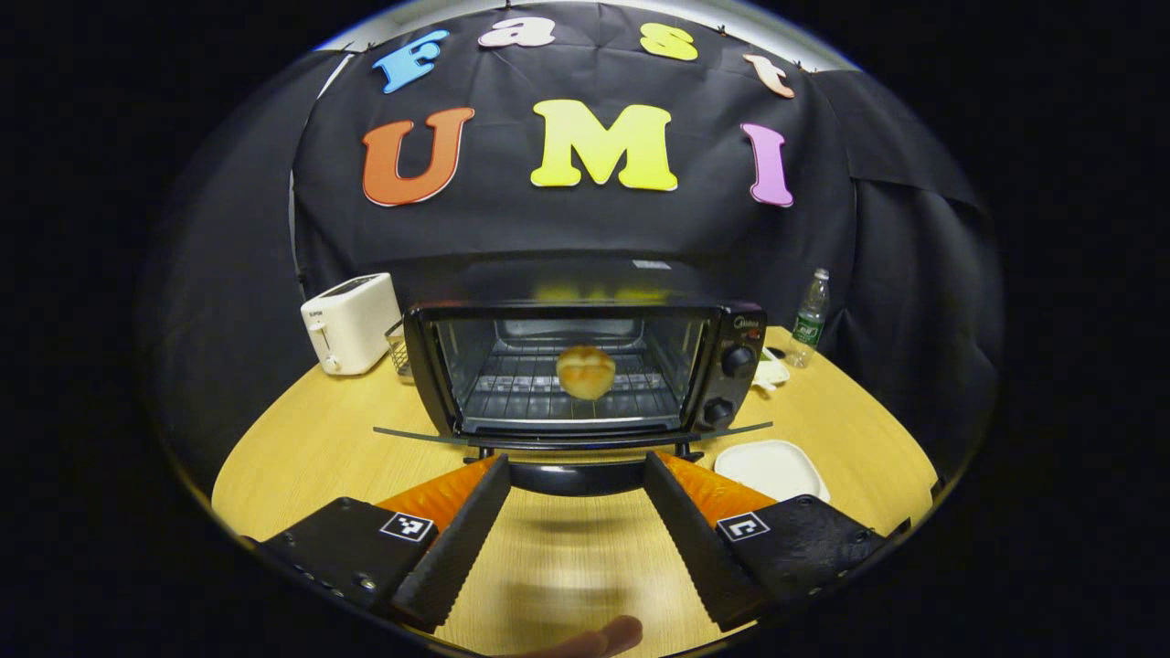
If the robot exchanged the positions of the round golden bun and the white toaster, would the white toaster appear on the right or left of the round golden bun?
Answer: right
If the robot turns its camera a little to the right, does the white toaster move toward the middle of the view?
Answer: no
